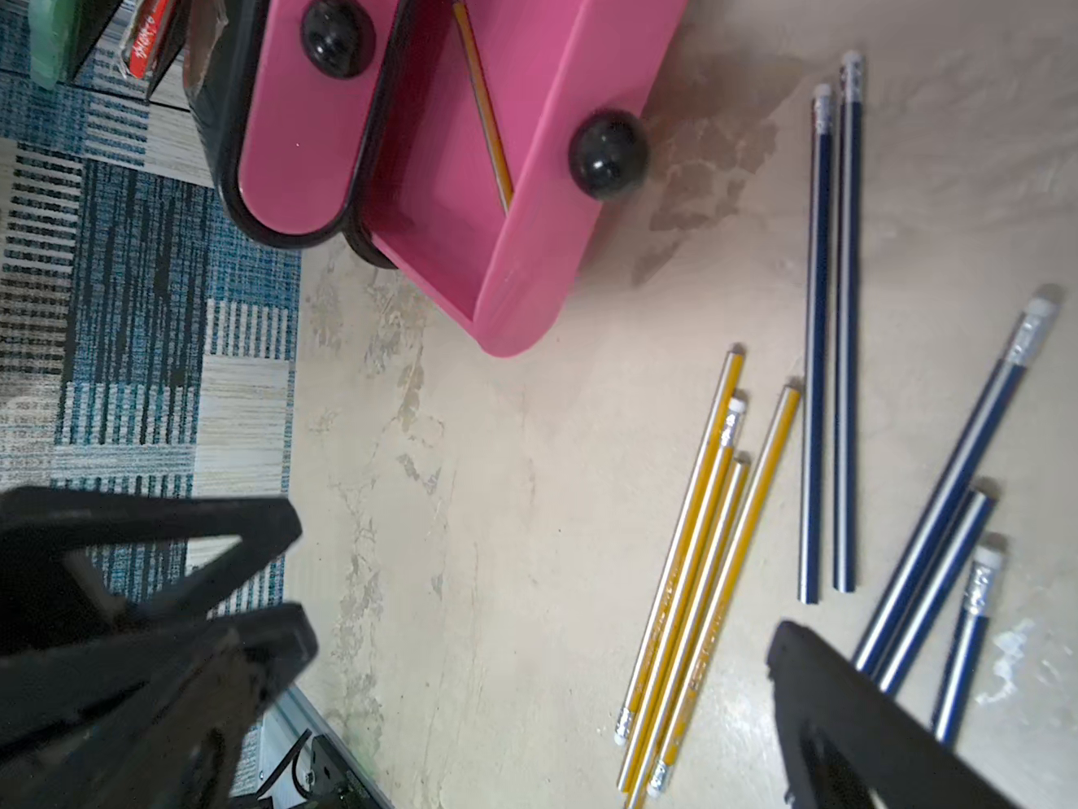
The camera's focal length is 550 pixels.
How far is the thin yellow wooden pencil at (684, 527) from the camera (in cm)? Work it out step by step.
Real span ~ 19.6 cm
Edges: (620, 746), (738, 346)
Apparent span = sqrt((738 - 620)**2 + (746 - 346)**2) = 417 px
Depth = focal length * real span / apparent span = 550 * 19.6 / 417 = 25.9 cm
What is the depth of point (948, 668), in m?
0.178
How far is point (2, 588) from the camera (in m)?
0.139
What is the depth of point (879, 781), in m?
0.069
